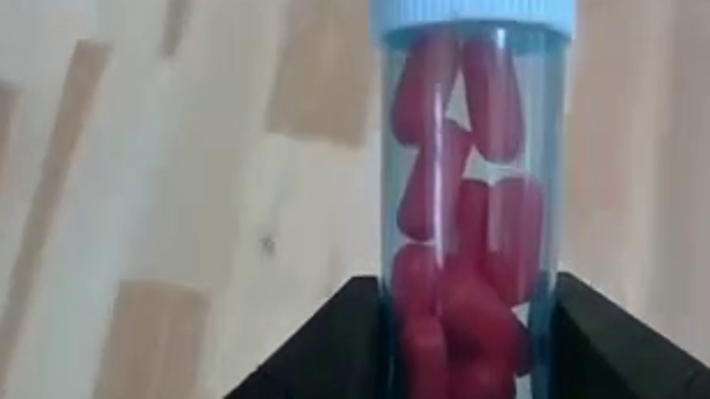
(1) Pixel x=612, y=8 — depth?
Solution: 0.360m
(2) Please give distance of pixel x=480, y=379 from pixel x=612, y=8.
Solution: 0.311m
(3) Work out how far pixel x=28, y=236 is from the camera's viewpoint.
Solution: 0.312m
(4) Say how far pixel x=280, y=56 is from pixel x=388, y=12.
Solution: 0.250m
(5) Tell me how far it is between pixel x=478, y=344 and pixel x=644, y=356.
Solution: 0.021m
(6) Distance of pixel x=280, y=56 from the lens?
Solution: 0.339m
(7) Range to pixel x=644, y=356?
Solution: 0.078m
